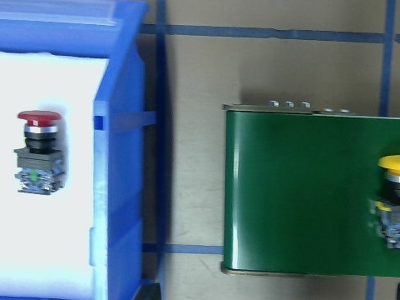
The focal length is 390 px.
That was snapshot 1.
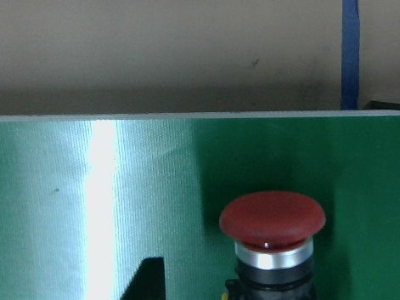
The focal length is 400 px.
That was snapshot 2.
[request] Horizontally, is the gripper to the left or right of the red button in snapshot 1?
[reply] Right.
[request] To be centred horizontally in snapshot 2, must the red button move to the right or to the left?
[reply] Left.
